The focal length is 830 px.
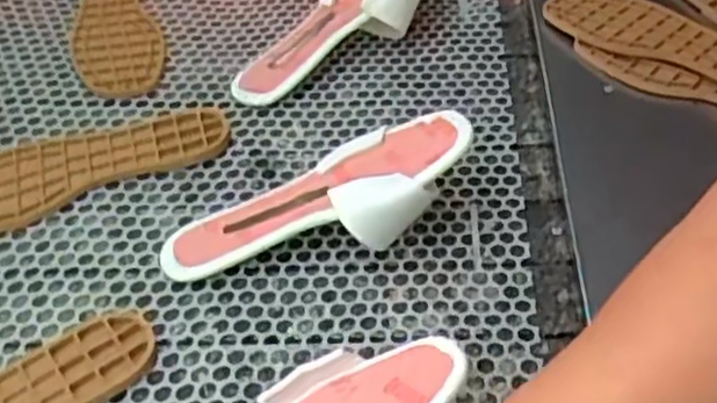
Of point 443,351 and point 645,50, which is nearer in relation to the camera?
point 443,351

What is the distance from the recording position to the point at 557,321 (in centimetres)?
60.6

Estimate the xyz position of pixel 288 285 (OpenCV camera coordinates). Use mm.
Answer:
(-53, 64, 649)

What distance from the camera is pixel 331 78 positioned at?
2.683ft

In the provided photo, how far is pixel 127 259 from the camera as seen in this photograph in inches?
26.75

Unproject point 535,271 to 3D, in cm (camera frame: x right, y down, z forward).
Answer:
(13.8, 5.4, 63.6)

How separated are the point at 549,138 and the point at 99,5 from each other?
504mm

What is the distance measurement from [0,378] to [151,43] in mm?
387

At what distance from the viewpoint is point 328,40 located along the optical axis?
2.710 ft

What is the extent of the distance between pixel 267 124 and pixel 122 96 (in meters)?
0.149

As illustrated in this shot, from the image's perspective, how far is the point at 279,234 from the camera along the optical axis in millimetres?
651

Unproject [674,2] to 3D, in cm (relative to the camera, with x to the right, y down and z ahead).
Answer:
(32.5, -20.4, 81.3)

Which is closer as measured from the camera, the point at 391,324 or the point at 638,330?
the point at 638,330

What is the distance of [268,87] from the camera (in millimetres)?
806

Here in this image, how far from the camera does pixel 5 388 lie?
0.593 meters

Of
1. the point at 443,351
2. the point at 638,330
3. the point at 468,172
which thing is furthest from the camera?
the point at 468,172

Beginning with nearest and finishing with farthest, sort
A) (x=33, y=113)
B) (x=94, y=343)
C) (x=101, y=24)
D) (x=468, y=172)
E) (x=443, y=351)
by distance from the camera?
1. (x=443, y=351)
2. (x=94, y=343)
3. (x=468, y=172)
4. (x=33, y=113)
5. (x=101, y=24)

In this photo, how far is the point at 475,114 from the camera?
2.501 ft

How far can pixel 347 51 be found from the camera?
83.8 centimetres

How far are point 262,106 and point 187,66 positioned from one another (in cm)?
10.5

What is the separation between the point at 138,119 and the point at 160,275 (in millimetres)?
189

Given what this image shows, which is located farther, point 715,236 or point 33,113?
point 33,113

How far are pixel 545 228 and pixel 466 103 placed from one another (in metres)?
0.166
